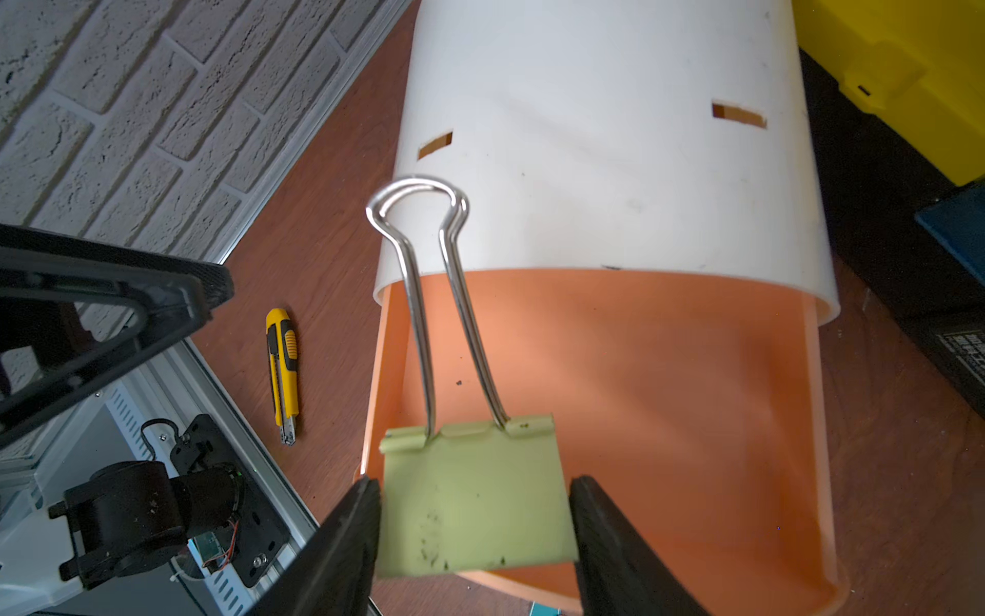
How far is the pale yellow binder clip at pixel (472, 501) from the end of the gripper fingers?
About 1.1 centimetres.
